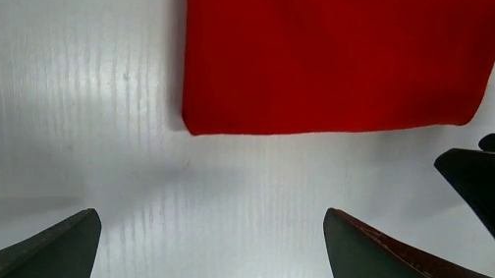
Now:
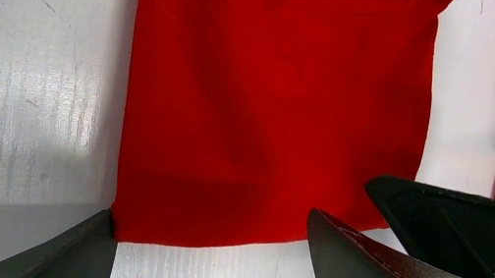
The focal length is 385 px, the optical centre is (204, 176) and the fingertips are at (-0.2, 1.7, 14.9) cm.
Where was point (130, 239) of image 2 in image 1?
[201, 131]
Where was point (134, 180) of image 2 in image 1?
[199, 76]
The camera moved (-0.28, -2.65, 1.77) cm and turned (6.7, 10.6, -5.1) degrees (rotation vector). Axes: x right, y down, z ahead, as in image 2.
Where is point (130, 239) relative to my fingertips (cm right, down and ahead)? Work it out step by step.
Match in image 1: (201, 131)
Lens distortion: small
With the camera's turn undone = (201, 131) rotated by (-6.7, -10.6, 5.1) degrees = (131, 173)
Disparity in y = 173 − 239 = -66 px
Pixels from centre = 173 − 176 = -3 px
Depth = (focal length × move down − pixels from centre × move ahead) / disparity = (385 × (-2.65) − (-3) × 1.77) / (-66) = (-1020.25 − (-5.31)) / (-66) = -1014.94 / (-66) = 15.4 cm
Right of the camera = (x − centre x) × depth / focal length = (130 − 204) × 15.4 / 385 = -3.0 cm
Down from the camera = (y − centre y) × depth / focal length = (239 − 176) × 15.4 / 385 = 2.5 cm
Offset = (right, down, depth) − fingertips = (-3.0, 2.5, 15.4) − (-0.2, 1.7, 14.9) = (-2.8, 0.8, 0.5) cm
Between the fingers? maybe
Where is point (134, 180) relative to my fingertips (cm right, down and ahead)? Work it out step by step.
Match in image 1: (199, 76)
Lens distortion: small
With the camera's turn undone = (199, 76) rotated by (-6.7, -10.6, 5.1) degrees = (135, 118)
Disparity in y = 118 − 180 = -62 px
Pixels from centre = 118 − 176 = -58 px
Depth = (focal length × move down − pixels from centre × move ahead) / disparity = (385 × (-2.65) − (-58) × 1.77) / (-62) = (-1020.25 − (-102.66)) / (-62) = -917.59 / (-62) = 14.8 cm
Right of the camera = (x − centre x) × depth / focal length = (134 − 204) × 14.8 / 385 = -2.7 cm
Down from the camera = (y − centre y) × depth / focal length = (180 − 176) × 14.8 / 385 = 0.2 cm
Offset = (right, down, depth) − fingertips = (-2.7, 0.2, 14.8) − (-0.2, 1.7, 14.9) = (-2.5, -1.5, -0.1) cm
Between the fingers? maybe
